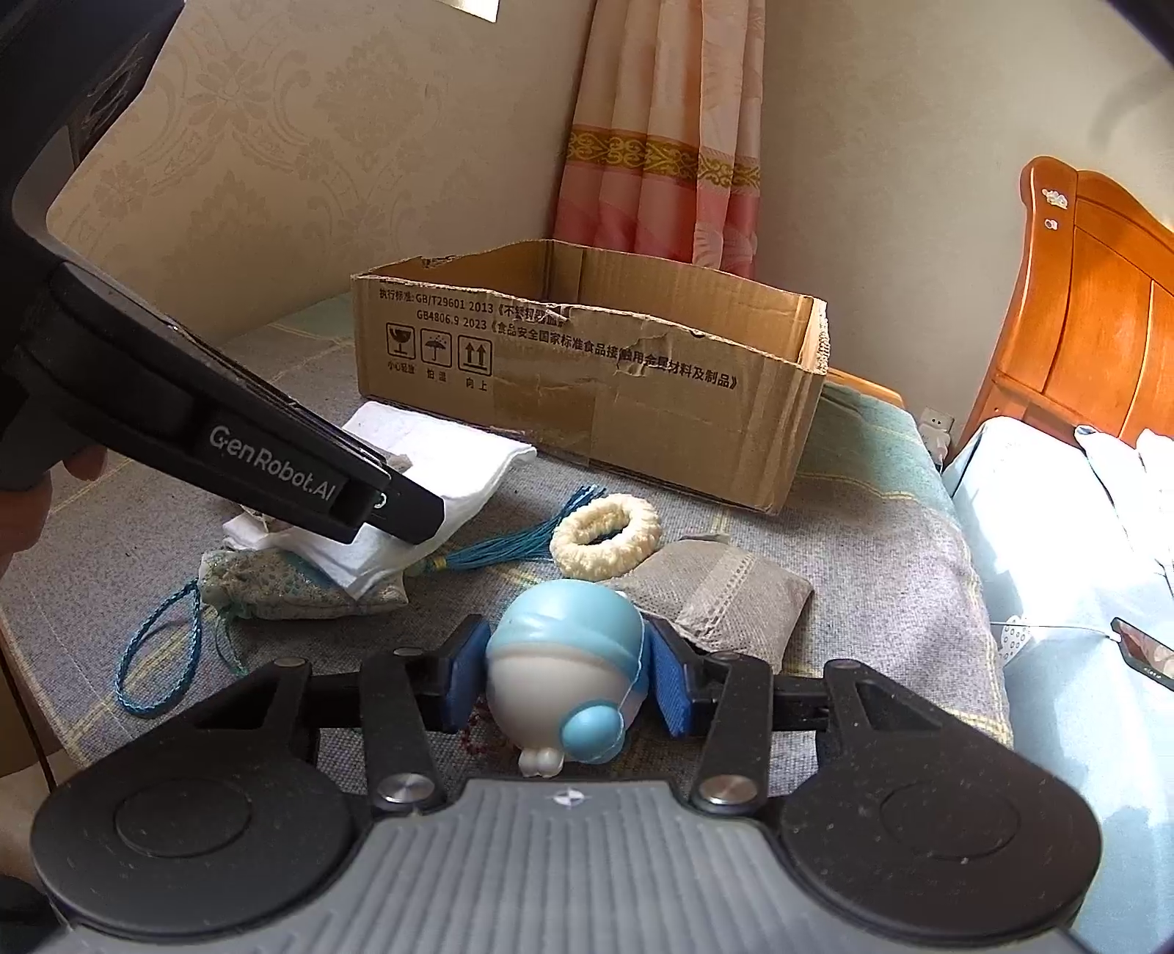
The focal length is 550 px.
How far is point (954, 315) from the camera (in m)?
0.961
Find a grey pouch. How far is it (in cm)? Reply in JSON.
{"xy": [727, 597], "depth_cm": 16.5}
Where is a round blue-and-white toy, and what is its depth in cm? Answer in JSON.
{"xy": [569, 654], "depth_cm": 12.6}
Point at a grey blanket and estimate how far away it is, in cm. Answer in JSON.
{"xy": [866, 525], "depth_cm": 25.2}
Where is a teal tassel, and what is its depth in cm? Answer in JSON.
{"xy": [527, 544], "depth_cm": 21.6}
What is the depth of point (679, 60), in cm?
65.6
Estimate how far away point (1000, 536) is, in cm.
68.4
